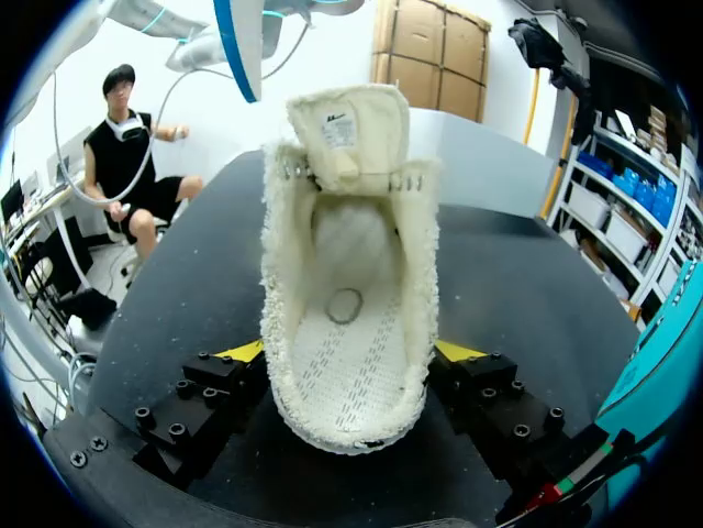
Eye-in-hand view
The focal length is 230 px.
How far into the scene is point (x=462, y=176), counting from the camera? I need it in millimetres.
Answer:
About 314 millimetres from the camera.
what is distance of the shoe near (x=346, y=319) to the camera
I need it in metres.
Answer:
I'd say 0.120 metres.
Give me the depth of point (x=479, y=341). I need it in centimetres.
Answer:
The camera is 14.1 centimetres from point (x=479, y=341).
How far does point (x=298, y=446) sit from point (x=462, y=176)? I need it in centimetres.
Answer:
Close to 37.4 centimetres.
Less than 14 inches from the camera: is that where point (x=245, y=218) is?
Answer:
yes
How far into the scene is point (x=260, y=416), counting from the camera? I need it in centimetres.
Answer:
I'd estimate 9.3 centimetres.
